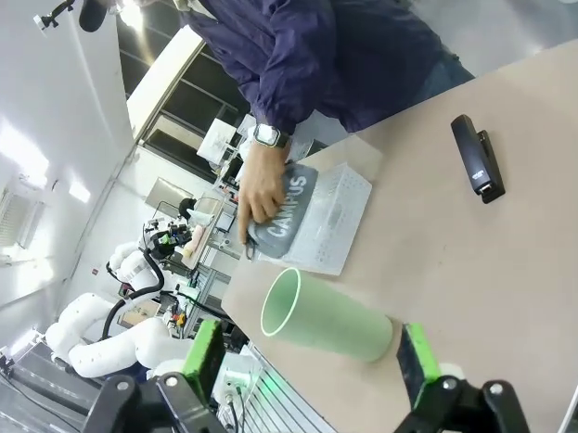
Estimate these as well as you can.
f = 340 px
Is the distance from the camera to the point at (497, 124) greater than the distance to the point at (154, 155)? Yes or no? no
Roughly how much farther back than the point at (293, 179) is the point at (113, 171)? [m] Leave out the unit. 4.61
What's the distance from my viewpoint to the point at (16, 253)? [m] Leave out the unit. 2.62
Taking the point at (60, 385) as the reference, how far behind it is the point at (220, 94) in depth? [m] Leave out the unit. 2.84
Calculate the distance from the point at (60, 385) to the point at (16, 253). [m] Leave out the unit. 1.72
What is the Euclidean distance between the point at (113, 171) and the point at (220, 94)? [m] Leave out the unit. 2.38
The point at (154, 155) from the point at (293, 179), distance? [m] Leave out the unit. 5.81
